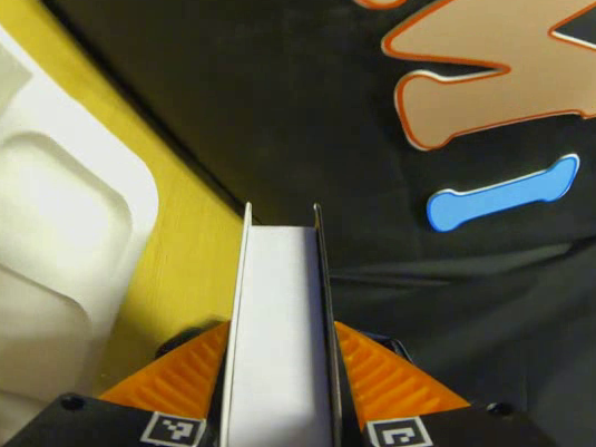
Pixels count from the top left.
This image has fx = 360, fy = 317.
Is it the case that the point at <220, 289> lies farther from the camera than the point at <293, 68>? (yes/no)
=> yes
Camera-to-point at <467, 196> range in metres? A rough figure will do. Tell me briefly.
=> Its depth is about 0.52 m.
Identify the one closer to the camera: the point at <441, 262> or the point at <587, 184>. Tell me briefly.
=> The nearer one is the point at <587, 184>.
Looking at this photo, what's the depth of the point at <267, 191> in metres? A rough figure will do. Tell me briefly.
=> Close to 0.53 m.
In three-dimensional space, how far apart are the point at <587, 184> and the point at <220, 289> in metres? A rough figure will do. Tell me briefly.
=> Around 0.67 m.
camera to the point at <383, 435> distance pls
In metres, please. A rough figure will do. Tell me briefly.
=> Depth: 0.07 m.
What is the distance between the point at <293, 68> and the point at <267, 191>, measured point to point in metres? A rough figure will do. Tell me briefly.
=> It's about 0.25 m.
